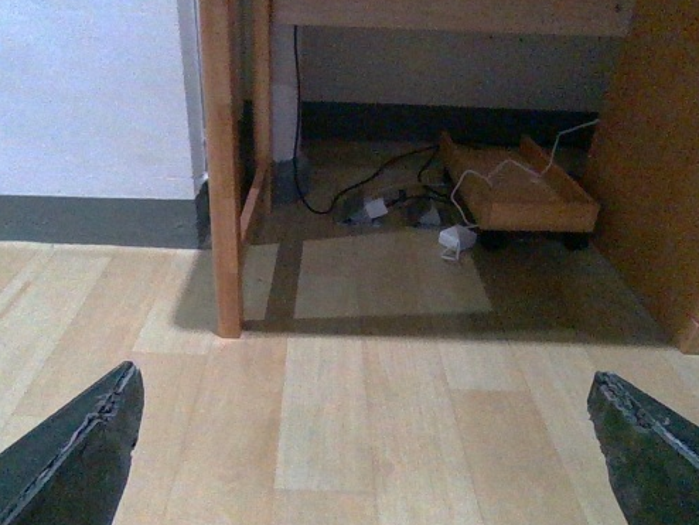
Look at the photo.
estimated 3D distance, point (317, 314) to point (133, 296)	13.5 inches.
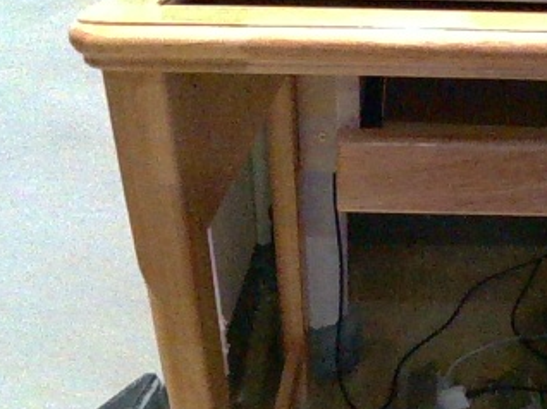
estimated 3D distance, point (203, 224) to point (363, 128)	5.9 inches.
